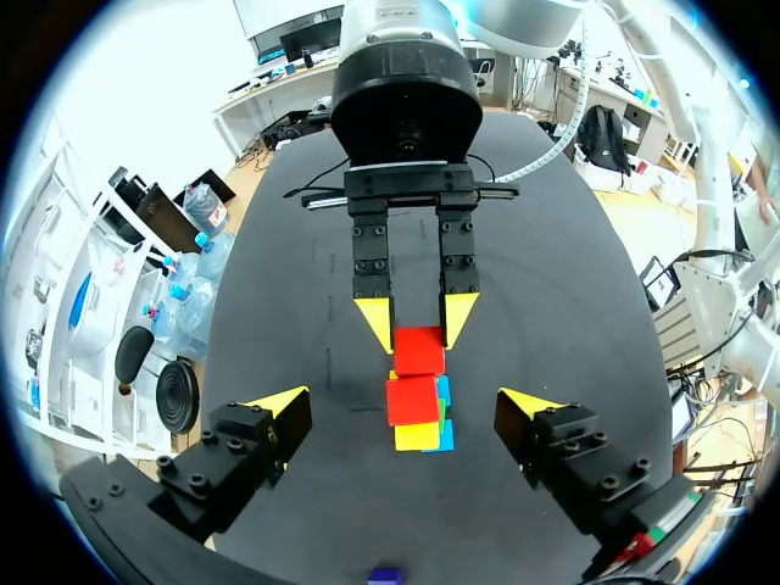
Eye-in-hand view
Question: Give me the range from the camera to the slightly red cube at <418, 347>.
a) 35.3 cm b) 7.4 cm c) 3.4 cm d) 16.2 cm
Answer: d) 16.2 cm

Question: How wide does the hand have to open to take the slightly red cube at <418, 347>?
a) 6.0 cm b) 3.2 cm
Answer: b) 3.2 cm

